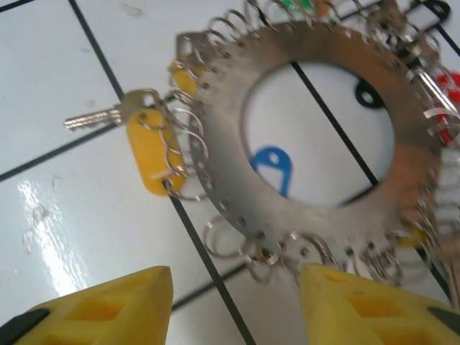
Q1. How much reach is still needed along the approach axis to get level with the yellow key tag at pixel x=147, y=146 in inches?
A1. about 2.9 inches

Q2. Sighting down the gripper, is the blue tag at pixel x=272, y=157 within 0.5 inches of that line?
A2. no

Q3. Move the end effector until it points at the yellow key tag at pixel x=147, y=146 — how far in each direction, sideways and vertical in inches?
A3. left: 1.8 inches, up: 0.7 inches

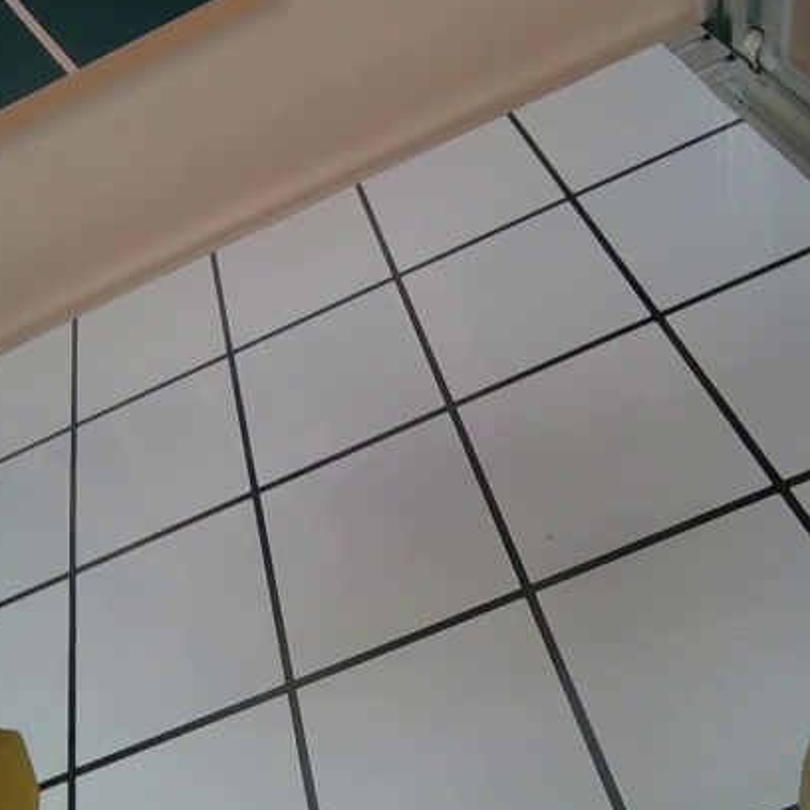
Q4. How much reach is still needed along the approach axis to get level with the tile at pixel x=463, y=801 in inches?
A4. about 4.7 inches

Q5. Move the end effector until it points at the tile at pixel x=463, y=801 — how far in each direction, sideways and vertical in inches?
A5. right: 0.8 inches, down: 5.6 inches

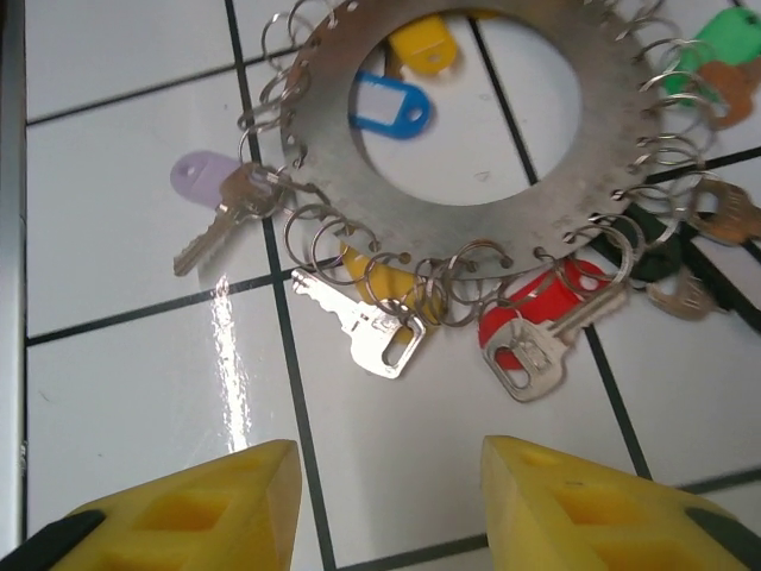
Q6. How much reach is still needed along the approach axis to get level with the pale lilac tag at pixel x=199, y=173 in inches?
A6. about 4.8 inches

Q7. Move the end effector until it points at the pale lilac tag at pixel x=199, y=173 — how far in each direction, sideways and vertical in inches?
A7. left: 3.0 inches, up: 1.2 inches

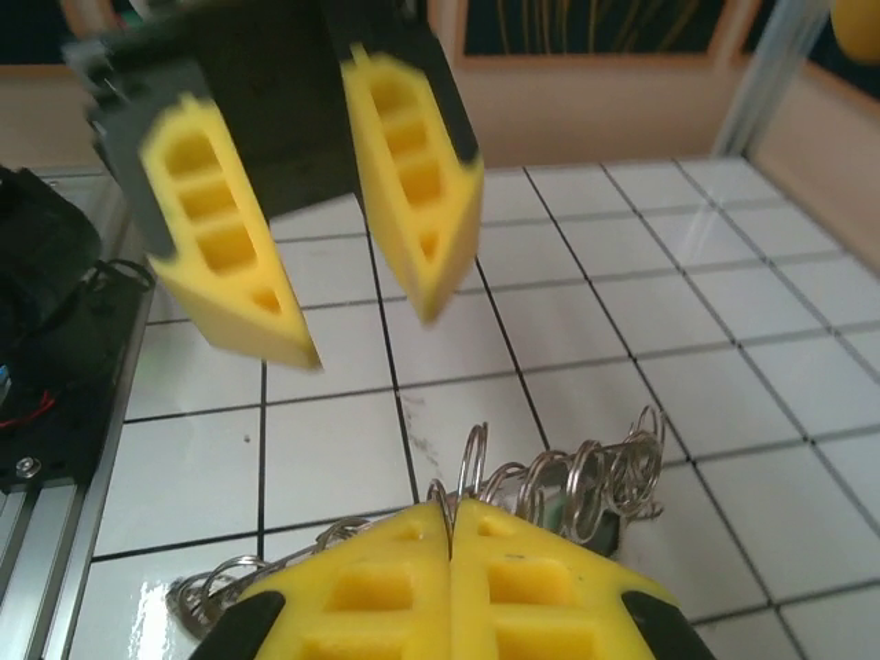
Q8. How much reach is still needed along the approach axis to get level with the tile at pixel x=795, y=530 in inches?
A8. about 7.7 inches

